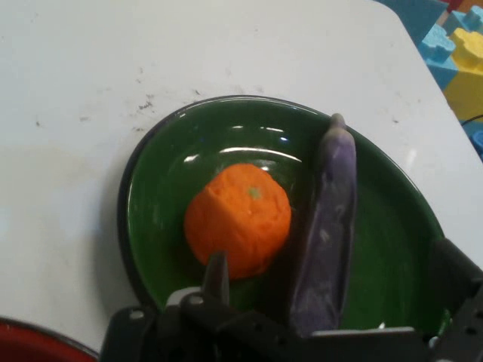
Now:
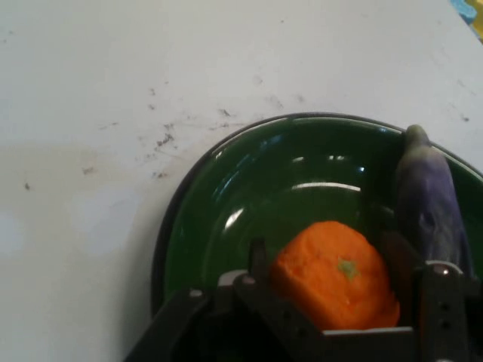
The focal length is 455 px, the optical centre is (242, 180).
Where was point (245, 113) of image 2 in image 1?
[212, 94]
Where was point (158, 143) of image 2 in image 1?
[140, 107]
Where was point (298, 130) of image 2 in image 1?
[246, 107]
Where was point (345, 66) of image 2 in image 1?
[302, 69]
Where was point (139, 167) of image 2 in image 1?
[122, 121]
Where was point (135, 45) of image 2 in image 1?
[132, 34]
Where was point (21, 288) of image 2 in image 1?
[26, 189]
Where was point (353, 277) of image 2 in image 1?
[257, 198]
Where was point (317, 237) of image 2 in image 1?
[238, 172]
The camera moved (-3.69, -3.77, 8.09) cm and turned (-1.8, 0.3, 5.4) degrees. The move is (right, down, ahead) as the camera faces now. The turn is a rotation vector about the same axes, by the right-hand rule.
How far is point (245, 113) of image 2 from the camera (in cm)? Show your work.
Same point in image 1: (212, 94)
Lens distortion: small
Without the rotation = (212, 94) rotated by (1.8, -0.3, -5.4) degrees = (201, 82)
Disparity in x = 201 - 245 = -44 px
Pixels from centre = 201 - 242 = -41 px
Depth = (focal length * move right - pixels from centre * move ahead) / disparity = (455 * (-3.69) - (-41) * 8.09) / (-44) = (-1678.95 - (-331.69)) / (-44) = -1347.26 / (-44) = 30.6 cm
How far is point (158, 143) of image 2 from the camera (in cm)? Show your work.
Same point in image 1: (140, 107)
Lens distortion: small
Without the rotation = (140, 107) rotated by (1.8, -0.3, -5.4) degrees = (130, 102)
Disparity in y = 102 - 143 = -41 px
Pixels from centre = 102 - 180 = -78 px
Depth = (focal length * move down - pixels from centre * move ahead) / disparity = (455 * (-3.77) - (-78) * 8.09) / (-41) = (-1715.35 - (-631.02)) / (-41) = -1084.33 / (-41) = 26.4 cm
